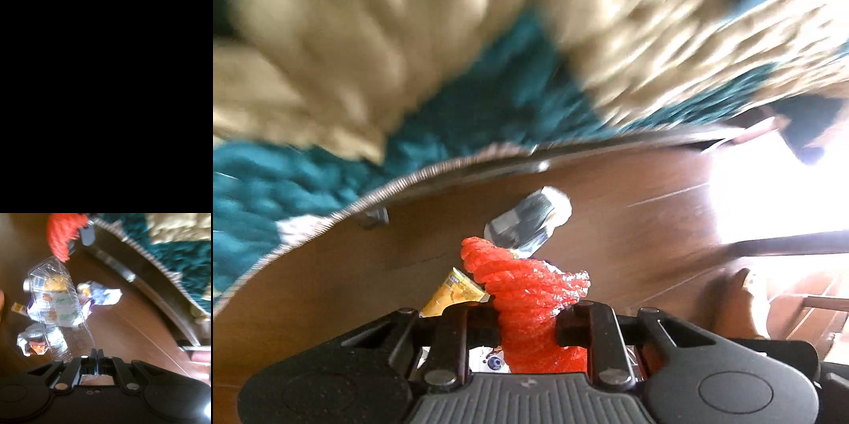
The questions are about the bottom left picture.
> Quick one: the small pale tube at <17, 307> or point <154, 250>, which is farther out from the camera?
The small pale tube at <17, 307>.
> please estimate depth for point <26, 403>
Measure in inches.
Approximately 1.4 inches.
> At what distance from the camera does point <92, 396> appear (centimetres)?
Approximately 4.8 centimetres.
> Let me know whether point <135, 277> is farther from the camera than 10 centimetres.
Yes.
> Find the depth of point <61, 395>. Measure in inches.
Approximately 1.8 inches.
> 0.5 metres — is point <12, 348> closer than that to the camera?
Yes.
